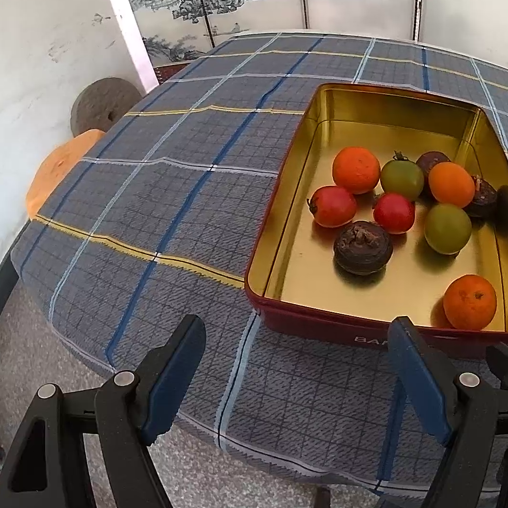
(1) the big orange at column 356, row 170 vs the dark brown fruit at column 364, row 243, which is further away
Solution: big orange
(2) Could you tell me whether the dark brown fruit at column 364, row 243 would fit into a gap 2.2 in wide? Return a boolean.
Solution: true
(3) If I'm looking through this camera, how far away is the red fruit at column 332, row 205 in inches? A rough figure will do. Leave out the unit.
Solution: 8
